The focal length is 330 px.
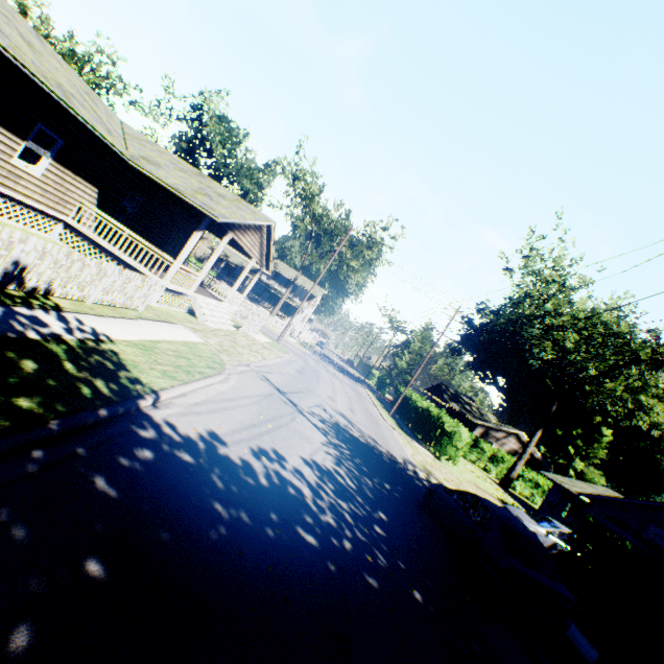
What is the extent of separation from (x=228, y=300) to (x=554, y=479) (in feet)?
107

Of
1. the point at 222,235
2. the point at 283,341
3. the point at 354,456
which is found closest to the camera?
the point at 354,456

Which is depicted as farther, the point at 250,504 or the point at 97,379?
the point at 97,379

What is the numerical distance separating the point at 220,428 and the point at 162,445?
188 cm

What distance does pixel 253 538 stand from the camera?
467 centimetres

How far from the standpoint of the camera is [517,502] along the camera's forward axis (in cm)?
2961

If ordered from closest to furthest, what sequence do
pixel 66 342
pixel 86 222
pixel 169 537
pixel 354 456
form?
pixel 169 537 < pixel 66 342 < pixel 354 456 < pixel 86 222

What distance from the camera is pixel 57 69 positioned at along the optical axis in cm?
1242

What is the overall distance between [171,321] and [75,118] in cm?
783

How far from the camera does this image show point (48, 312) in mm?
7042

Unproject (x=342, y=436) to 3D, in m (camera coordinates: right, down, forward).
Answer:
(0.42, 4.09, 13.04)

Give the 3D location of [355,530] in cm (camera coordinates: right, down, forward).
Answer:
(46, 397, 668)

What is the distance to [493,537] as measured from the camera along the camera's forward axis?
769 centimetres

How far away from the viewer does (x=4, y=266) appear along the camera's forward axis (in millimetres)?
6660

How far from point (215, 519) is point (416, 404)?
100 ft

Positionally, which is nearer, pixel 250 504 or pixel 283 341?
pixel 250 504

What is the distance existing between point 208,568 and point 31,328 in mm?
5384

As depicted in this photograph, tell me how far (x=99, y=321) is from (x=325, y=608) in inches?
316

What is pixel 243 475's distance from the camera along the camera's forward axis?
6.04m

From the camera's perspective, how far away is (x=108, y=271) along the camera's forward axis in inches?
367

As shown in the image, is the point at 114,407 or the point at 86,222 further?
the point at 86,222

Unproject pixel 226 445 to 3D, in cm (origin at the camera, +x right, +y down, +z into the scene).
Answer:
(-213, 226, 668)

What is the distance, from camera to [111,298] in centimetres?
1009
